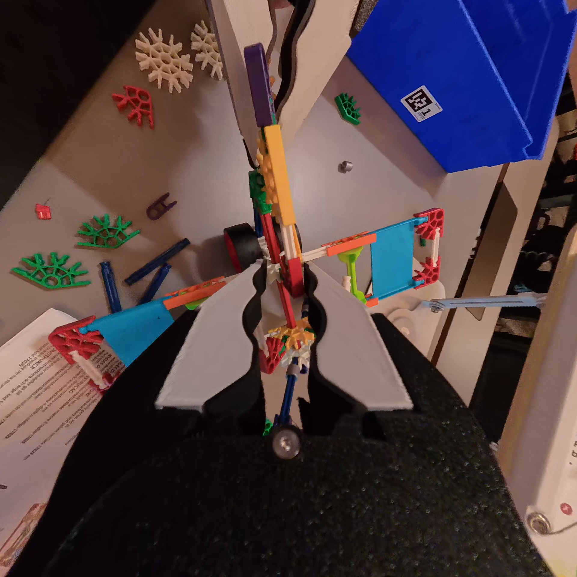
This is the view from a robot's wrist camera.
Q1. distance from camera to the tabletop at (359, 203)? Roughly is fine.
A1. approximately 29 cm

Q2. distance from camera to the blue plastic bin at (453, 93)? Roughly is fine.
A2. approximately 25 cm

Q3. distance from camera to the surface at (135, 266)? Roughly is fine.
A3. approximately 18 cm

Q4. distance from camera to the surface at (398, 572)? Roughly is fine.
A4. approximately 4 cm

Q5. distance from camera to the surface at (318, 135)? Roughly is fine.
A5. approximately 25 cm

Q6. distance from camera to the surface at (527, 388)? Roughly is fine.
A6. approximately 19 cm

